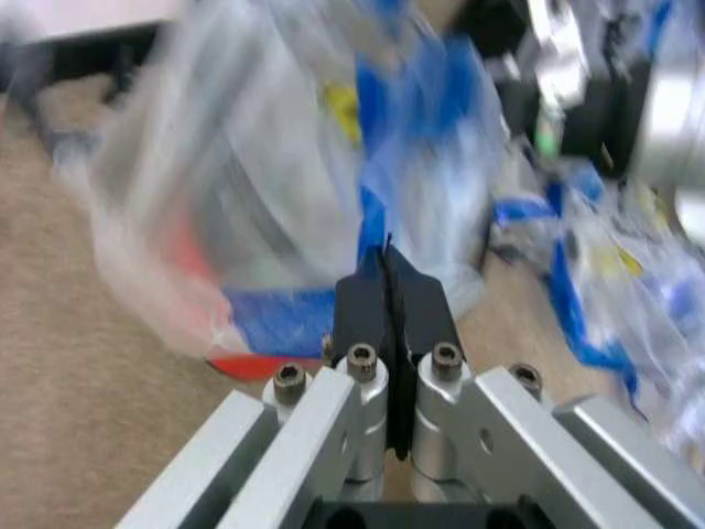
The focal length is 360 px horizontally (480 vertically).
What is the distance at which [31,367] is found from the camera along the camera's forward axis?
0.373 meters

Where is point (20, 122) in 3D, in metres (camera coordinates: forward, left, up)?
(0.445, 0.417, 0.138)

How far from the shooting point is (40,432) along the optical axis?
14.17 inches

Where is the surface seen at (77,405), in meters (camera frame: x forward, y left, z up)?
(0.379, 0.293, -0.109)

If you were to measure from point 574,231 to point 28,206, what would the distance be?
0.825 metres

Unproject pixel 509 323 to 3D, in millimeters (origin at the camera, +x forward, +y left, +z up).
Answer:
(651, -289, -75)

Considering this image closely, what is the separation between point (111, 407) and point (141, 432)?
0.125 feet

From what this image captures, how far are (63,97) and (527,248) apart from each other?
767 millimetres

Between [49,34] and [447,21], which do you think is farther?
[447,21]

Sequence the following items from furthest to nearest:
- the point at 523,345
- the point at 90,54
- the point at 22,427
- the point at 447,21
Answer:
the point at 447,21
the point at 523,345
the point at 90,54
the point at 22,427

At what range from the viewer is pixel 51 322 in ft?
1.288

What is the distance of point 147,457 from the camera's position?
1.272 ft

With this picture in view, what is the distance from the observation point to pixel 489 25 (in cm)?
74.7

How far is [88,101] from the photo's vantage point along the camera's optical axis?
0.488m

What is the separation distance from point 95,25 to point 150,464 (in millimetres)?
425

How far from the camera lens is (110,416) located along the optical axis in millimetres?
387

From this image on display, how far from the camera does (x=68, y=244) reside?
1.391 feet

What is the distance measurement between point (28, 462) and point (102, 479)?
0.220 feet

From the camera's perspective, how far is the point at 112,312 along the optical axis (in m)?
0.420

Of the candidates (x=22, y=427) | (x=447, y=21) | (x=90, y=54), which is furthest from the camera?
(x=447, y=21)

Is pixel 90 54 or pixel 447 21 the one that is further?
pixel 447 21

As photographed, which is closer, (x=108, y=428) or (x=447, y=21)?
(x=108, y=428)

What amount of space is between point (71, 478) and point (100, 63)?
406 mm
